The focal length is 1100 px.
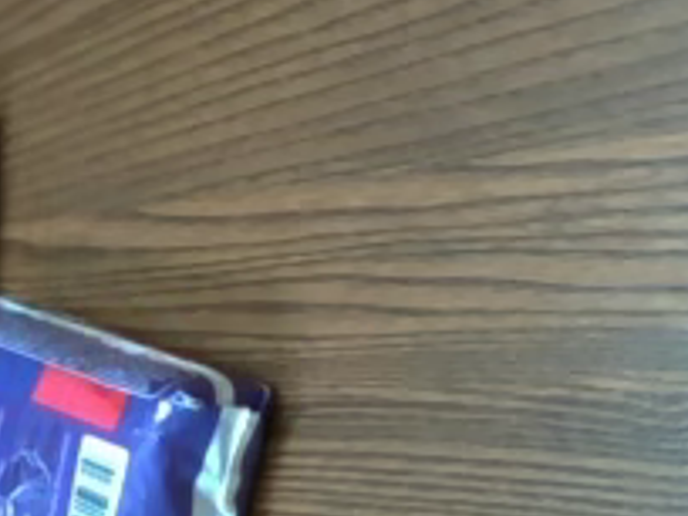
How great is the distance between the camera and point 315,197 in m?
0.368

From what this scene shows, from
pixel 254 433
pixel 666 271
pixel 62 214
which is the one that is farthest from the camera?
pixel 62 214

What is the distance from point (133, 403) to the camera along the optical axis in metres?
0.334

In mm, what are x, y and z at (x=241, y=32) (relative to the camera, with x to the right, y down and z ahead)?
(-36, -80, 390)

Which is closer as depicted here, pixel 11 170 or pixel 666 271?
pixel 666 271

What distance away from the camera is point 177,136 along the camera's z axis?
403 mm

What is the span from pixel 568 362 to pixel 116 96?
20.5 cm

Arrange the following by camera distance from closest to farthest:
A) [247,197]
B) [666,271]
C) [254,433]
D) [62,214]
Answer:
[666,271]
[254,433]
[247,197]
[62,214]

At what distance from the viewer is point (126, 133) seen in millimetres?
417

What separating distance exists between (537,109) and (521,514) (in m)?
0.120

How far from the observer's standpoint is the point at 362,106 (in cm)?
36.1

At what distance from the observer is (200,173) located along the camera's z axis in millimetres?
396

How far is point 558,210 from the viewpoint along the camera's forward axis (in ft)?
1.054

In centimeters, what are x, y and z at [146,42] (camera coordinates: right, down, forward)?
(-7.4, -8.1, 41.4)

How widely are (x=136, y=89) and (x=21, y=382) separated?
121 millimetres

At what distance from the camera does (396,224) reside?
1.150 feet

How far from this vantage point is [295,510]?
0.365 meters

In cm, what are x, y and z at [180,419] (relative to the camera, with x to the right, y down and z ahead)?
(-4.8, 4.8, 32.9)

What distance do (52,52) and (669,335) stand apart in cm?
27.1

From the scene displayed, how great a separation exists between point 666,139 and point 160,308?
19.2 centimetres

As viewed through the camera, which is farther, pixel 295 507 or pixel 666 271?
pixel 295 507

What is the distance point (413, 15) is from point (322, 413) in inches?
5.23
